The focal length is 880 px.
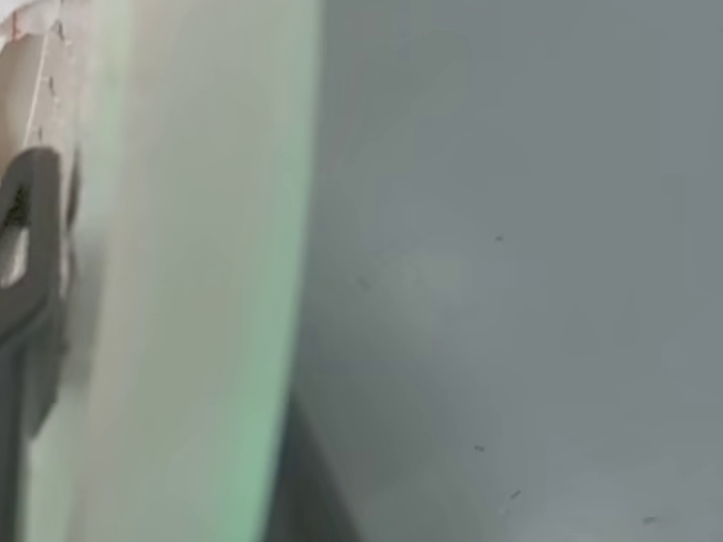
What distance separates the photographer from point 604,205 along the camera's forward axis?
0.869 ft

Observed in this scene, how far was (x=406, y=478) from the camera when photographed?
0.928 feet

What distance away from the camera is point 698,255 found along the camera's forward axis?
0.276 meters

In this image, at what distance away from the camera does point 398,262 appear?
0.850 ft

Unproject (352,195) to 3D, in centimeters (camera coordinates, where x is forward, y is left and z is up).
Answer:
(25.0, 0.3, 2.1)

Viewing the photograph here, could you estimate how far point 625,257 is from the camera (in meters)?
0.271

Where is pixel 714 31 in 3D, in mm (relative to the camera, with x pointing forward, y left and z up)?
(255, -89, 63)

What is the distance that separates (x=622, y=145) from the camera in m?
0.260

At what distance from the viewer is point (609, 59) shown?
251mm

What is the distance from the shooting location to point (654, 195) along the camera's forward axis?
26.7cm

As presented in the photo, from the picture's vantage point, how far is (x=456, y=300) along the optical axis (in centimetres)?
26.6
